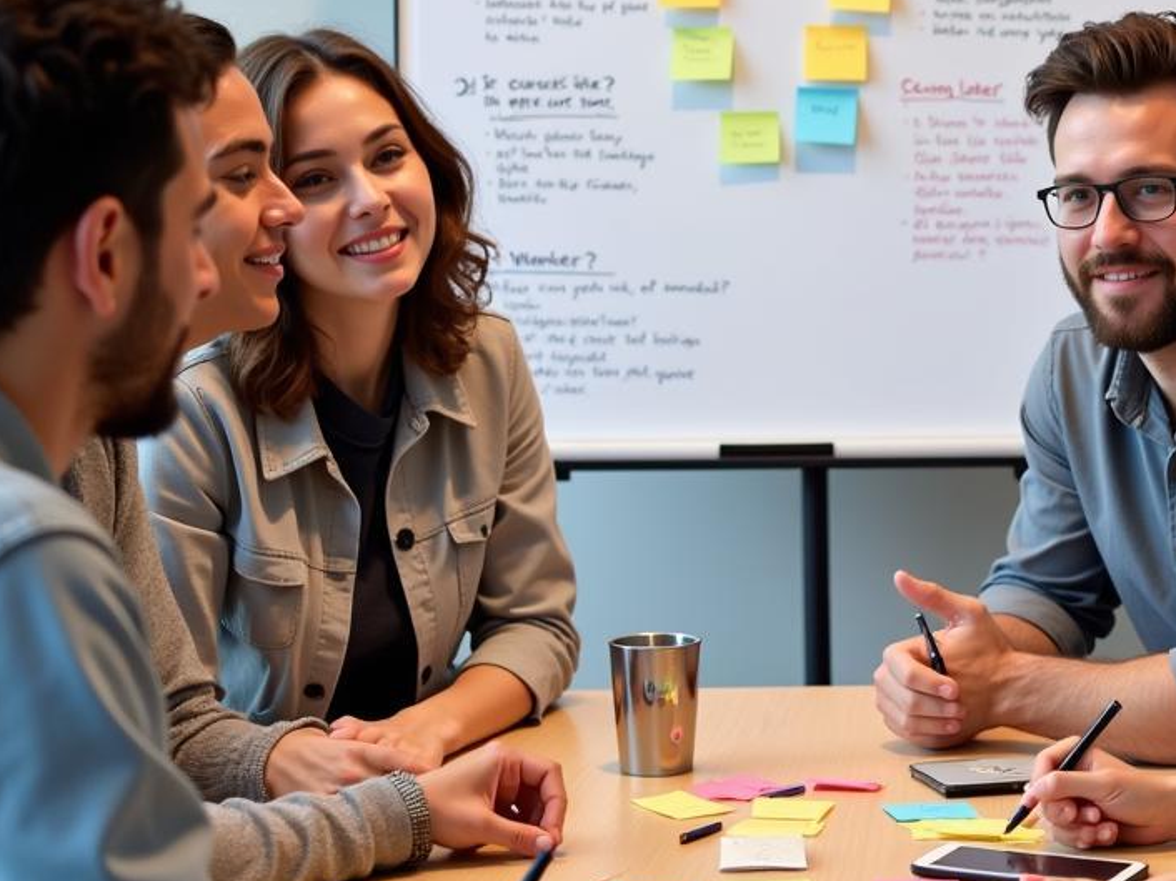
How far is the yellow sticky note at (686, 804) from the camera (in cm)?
169.2
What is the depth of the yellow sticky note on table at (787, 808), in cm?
168.3
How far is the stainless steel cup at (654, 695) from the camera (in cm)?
179.0
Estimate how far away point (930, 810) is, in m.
1.67
